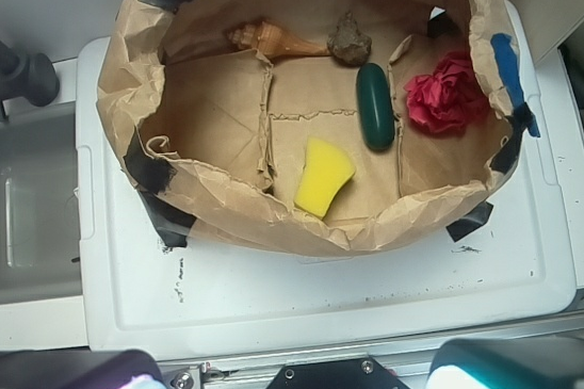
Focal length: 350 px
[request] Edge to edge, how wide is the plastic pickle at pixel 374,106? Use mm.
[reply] 26 mm.
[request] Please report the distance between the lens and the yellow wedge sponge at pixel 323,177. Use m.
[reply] 0.263 m.
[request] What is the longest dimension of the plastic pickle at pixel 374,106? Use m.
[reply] 0.075 m.
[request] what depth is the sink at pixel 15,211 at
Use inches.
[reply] 14.9 in.
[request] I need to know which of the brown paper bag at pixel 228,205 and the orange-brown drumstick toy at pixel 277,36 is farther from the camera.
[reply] The orange-brown drumstick toy.
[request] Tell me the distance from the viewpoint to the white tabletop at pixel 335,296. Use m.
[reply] 0.283 m.
